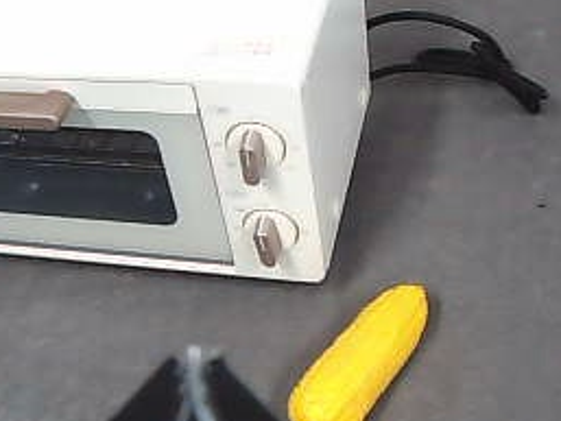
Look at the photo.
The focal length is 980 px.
**Question:** Would you say the corn cob at (361, 363) sits under 30 cm away from the camera?
**Answer:** no

**Question:** how much further back is point (88, 227) compared to point (66, 88)
I need it in cm.
**Answer:** Point (88, 227) is 10.1 cm farther back.

**Question:** From the camera, how far is point (38, 3) (cm)?
**Answer:** That's 63.8 cm.

**Question:** Guess how far point (538, 123) is from the lens. I need it in cm.
**Answer:** It's 80.1 cm away.

**Question:** How far off is point (463, 164) from whoever took this picture (cm)?
**Answer:** That's 77.8 cm.

**Question:** closest to cam between point (20, 385) and point (210, 66)?
**Answer:** Point (210, 66) is the nearer one.

